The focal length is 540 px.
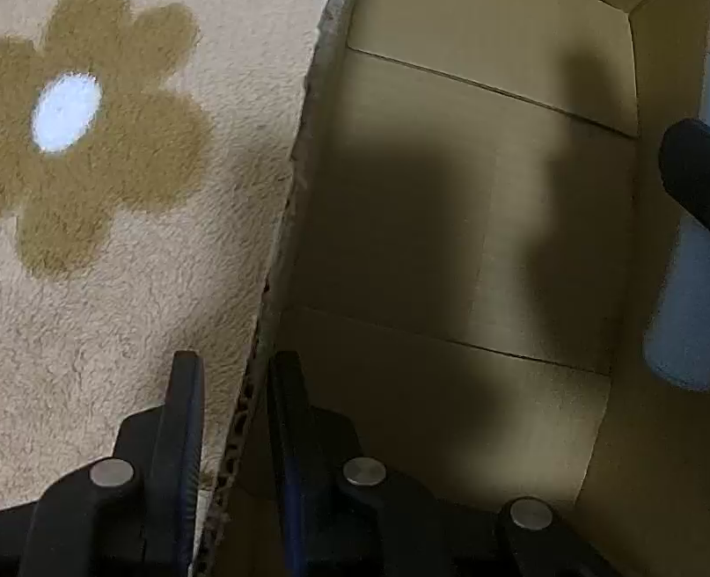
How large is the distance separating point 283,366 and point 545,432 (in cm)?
12.6

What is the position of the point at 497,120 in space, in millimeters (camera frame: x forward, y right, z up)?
(201, 58, 63)

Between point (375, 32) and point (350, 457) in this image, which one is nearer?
point (350, 457)

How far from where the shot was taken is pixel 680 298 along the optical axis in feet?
0.41

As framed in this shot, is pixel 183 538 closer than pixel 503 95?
Yes

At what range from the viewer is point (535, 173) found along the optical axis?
20.2 centimetres

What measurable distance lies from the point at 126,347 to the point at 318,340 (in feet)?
0.22

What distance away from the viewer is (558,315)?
7.80 inches

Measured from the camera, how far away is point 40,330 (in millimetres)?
174

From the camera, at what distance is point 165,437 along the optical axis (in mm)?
88

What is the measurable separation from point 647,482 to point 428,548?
0.14 meters

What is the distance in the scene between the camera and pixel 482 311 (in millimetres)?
194

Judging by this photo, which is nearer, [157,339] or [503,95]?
[157,339]

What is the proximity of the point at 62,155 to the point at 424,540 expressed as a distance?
18.5cm

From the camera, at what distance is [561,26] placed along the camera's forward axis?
21.0cm

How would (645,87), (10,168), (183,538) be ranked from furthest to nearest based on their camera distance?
(645,87), (10,168), (183,538)

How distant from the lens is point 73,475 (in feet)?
0.24

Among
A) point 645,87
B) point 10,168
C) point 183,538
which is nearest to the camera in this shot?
point 183,538

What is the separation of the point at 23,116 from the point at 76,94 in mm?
25

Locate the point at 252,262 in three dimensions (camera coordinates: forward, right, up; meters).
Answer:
(0.186, -0.036, 0.009)

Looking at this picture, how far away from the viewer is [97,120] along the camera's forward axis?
7.24 inches

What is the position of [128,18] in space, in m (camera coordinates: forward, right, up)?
(0.190, -0.090, 0.112)
